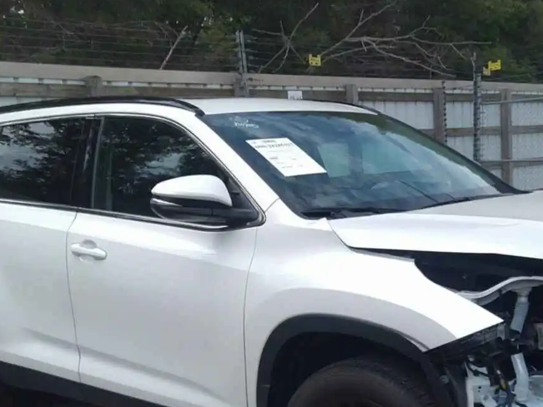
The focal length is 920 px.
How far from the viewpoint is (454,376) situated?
301 centimetres

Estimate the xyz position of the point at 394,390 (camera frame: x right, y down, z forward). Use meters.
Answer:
(0.42, 0.65, 3.11)

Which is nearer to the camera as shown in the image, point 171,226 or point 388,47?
point 171,226

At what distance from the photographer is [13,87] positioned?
346 inches

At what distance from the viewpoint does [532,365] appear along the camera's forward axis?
3197 mm

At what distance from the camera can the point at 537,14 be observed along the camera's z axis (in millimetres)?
22855

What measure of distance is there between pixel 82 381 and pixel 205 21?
12700 millimetres

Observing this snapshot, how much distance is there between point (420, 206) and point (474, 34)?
19.0 m

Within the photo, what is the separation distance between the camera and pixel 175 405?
395 centimetres

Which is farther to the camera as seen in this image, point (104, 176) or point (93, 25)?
point (93, 25)

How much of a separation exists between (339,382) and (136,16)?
12.0 meters

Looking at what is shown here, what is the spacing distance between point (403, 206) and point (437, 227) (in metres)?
0.55

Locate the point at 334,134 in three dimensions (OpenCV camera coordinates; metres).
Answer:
(0.30, -0.32, 4.39)

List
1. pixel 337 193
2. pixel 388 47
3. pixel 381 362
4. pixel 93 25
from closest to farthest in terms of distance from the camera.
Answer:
pixel 381 362 → pixel 337 193 → pixel 93 25 → pixel 388 47

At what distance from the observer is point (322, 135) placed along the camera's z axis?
4317mm

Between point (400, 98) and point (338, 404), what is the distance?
33.6 ft

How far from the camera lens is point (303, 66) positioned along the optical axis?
1767 centimetres

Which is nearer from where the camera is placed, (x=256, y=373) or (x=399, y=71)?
(x=256, y=373)

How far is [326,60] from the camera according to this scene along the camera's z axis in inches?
688

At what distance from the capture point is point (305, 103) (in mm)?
4781

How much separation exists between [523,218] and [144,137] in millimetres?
1836

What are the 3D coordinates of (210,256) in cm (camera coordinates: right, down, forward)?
(-25, 22, 378)

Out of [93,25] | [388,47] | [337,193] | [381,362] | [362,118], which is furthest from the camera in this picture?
[388,47]
